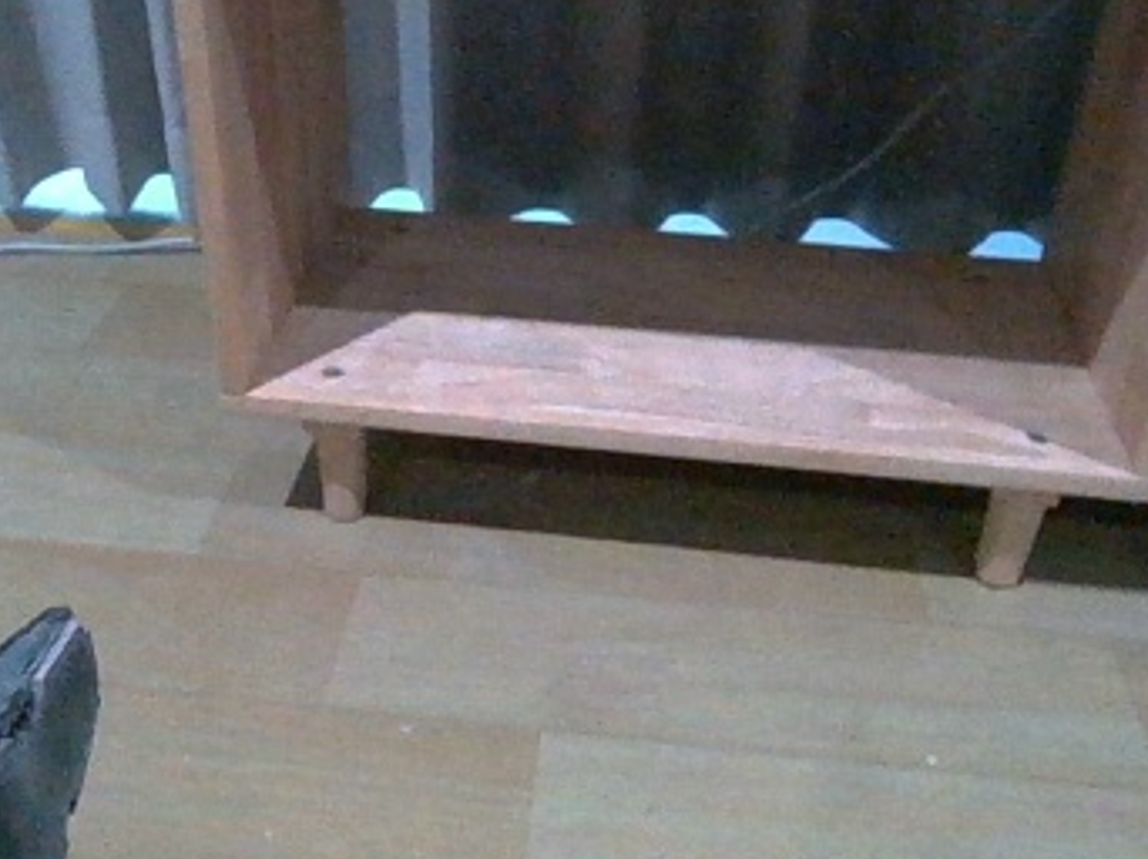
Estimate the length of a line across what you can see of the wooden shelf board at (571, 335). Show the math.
True size ≈ 55.4 cm
Opposite edges: (292, 310), (1091, 383)
Apparent size = √((1091 - 292)² + (383 - 310)²) = 802 px
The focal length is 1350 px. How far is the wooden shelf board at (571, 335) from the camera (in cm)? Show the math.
Distance from the camera = focal length × true size / apparent size = 1350 × 55.4 / 802 = 93.3 cm
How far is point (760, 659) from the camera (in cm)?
84.7
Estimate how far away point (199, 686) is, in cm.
81.5
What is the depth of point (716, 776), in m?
0.765
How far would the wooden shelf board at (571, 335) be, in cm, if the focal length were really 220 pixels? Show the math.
Distance from the camera = focal length × true size / apparent size = 220 × 55.4 / 802 = 15.2 cm
